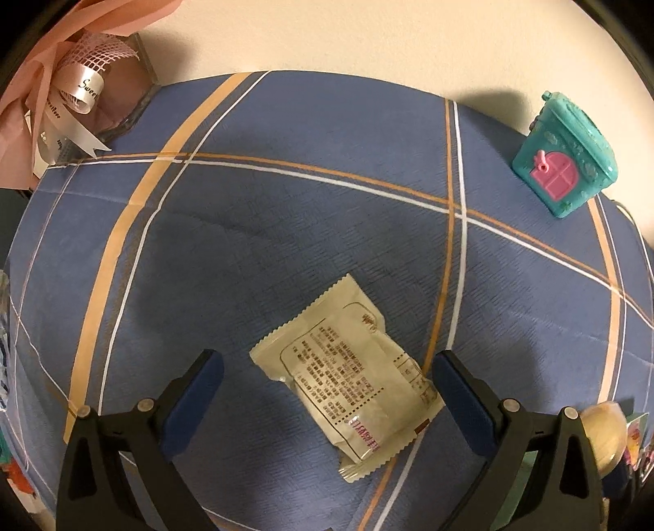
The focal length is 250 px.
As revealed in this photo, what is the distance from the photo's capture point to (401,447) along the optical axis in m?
0.098

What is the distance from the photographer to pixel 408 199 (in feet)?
0.470

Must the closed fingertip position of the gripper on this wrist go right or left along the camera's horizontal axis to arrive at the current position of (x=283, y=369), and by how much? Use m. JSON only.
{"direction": "left", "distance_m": 0.019}

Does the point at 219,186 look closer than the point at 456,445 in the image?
No

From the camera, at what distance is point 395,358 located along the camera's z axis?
0.104 metres

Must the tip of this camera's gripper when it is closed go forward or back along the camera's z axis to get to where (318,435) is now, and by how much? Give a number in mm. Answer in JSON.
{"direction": "back", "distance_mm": 21}

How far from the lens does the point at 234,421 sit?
4.38 inches

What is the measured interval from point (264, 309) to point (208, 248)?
0.169 ft

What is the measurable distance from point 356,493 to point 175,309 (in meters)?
0.146

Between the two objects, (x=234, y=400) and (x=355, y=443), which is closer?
(x=355, y=443)

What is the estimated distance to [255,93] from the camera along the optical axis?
185mm

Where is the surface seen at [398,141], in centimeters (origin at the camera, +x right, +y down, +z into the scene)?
(5.4, -10.2, 15.9)

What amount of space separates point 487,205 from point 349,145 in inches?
4.19

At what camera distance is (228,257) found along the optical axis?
0.443 feet

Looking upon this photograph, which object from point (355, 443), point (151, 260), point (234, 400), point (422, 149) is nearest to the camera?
point (355, 443)

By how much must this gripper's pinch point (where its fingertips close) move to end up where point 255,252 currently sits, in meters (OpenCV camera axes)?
(-0.039, -0.051, 0.005)

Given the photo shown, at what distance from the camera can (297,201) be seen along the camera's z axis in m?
0.144

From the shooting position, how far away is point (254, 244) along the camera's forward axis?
5.38 inches

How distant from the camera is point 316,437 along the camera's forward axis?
4.29 inches

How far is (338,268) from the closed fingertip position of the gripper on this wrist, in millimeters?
42

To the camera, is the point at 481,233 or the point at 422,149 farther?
the point at 422,149

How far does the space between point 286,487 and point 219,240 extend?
147 millimetres

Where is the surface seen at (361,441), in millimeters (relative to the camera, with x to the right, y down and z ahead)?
(16, 71, 93)

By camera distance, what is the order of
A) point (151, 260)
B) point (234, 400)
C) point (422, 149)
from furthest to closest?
1. point (422, 149)
2. point (151, 260)
3. point (234, 400)

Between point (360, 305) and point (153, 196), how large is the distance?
0.559 ft

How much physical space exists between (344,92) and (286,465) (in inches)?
11.12

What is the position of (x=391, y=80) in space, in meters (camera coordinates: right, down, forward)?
(0.067, -0.204, 0.189)
